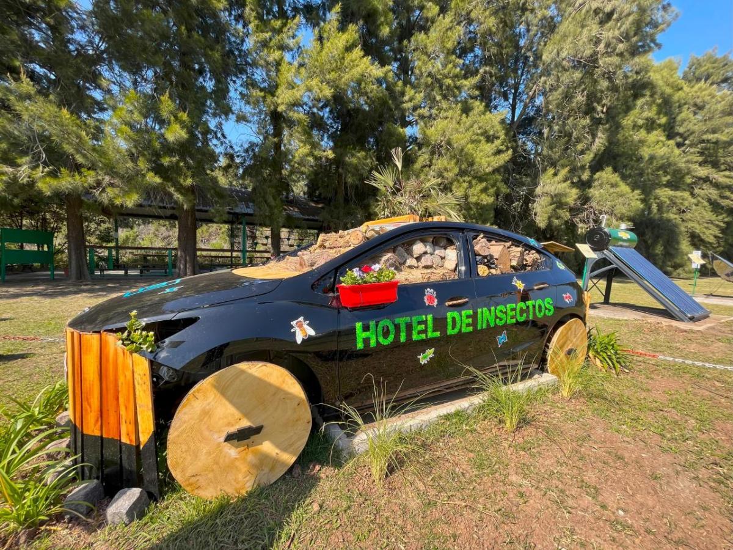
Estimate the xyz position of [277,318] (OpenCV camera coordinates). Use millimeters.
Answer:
(-529, 254, 1997)

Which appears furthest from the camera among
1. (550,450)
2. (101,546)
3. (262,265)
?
(262,265)

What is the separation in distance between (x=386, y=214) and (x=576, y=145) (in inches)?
437

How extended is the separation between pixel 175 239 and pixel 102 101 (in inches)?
1057

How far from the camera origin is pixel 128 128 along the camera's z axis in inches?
318

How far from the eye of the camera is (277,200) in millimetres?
11781

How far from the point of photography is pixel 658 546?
165 cm

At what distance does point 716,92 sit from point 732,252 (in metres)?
12.6

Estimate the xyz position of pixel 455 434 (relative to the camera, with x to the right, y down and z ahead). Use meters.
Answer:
(0.66, 1.17, 2.48)

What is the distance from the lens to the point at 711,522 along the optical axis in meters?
1.81

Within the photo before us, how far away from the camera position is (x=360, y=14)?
12922 millimetres

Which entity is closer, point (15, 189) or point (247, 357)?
point (247, 357)

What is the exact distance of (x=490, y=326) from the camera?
286 centimetres

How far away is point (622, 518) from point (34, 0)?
1493 cm

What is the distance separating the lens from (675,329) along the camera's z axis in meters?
6.20

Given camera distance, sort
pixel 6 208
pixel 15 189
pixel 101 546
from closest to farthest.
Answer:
pixel 101 546
pixel 15 189
pixel 6 208

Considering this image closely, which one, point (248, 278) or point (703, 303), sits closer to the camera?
point (248, 278)

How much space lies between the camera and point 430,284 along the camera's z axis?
8.55ft

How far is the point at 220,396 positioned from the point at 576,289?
359 cm

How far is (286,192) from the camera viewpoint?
41.7 feet

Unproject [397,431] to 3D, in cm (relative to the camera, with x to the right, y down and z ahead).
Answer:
(20, 100, 217)

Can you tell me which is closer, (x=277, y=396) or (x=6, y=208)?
(x=277, y=396)

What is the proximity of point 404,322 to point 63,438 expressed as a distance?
2.32 metres
